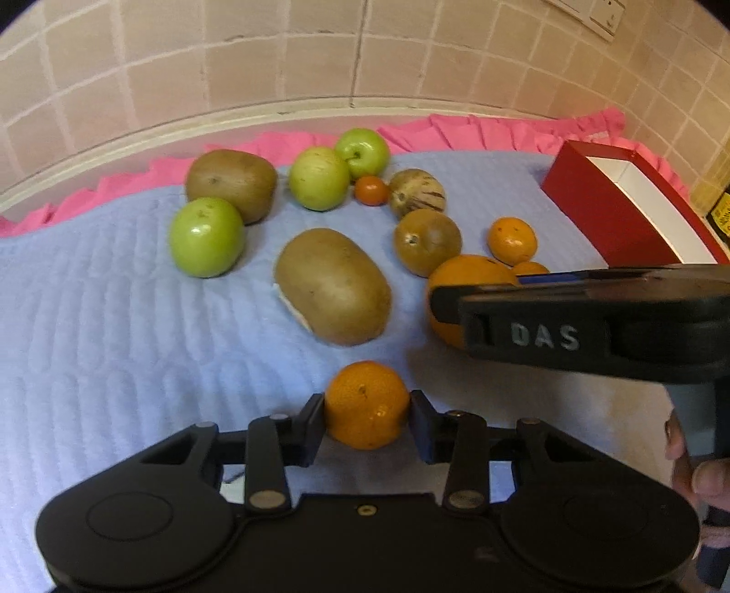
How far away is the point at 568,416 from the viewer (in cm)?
18.2

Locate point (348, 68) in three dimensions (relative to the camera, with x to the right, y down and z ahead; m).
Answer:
(-0.017, -0.247, 0.273)

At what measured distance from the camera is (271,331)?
0.18 metres

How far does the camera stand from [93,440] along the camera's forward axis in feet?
0.36

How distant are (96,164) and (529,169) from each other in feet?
1.51

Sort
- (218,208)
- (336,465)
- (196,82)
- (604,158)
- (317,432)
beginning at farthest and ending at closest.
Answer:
(604,158)
(196,82)
(218,208)
(336,465)
(317,432)

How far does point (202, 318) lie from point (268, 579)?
0.16 metres

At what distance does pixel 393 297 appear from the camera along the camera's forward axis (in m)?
0.21

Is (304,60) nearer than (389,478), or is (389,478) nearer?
(389,478)

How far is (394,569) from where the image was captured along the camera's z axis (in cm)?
4.3

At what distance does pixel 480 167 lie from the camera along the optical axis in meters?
0.31

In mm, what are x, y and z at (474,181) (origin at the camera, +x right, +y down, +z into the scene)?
(104, -130, 296)

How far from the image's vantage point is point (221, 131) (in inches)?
10.57

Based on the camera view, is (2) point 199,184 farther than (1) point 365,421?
Yes

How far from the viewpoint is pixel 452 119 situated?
0.34m

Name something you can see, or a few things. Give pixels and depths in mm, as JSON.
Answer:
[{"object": "big brown fruit", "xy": [336, 285], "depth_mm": 157}, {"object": "blue quilted worktop", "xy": [91, 347], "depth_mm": 133}, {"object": "small mandarin", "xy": [366, 404], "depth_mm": 126}]

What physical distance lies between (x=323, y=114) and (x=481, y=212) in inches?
7.22

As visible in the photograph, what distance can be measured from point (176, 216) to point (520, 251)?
23.1 cm
